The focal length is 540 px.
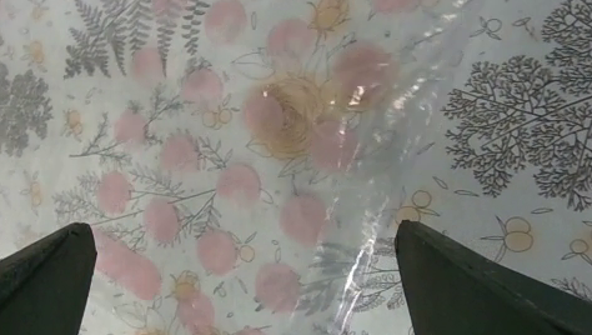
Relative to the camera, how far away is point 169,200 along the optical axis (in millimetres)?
314

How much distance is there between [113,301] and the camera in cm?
33.5

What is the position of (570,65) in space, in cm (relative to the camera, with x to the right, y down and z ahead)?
(11.1, -4.2, 23.0)

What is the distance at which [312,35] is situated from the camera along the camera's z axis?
10.79 inches

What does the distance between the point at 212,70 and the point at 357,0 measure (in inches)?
3.44

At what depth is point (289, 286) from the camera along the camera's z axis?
0.285 metres

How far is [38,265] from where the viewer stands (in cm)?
10.6

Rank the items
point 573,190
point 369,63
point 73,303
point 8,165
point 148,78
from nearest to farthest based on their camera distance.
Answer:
point 73,303, point 573,190, point 369,63, point 148,78, point 8,165

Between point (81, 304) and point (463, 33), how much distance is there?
19.5 centimetres

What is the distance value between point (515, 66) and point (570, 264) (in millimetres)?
85

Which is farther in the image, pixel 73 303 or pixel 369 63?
pixel 369 63

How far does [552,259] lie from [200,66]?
198 millimetres

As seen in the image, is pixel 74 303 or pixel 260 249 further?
pixel 260 249

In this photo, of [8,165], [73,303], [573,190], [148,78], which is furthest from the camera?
[8,165]

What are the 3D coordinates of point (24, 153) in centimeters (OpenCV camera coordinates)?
(-19.1, -1.0, 36.3)

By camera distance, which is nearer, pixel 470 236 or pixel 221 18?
pixel 470 236

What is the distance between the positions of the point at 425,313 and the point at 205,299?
0.199 metres

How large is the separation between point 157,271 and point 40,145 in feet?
0.412

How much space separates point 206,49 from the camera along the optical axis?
0.299 meters

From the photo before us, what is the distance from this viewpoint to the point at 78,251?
0.131m

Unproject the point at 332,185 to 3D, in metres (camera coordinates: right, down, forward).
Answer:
(0.018, 0.009, 0.273)

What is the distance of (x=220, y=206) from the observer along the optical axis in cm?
30.0

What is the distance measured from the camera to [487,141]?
0.244 metres
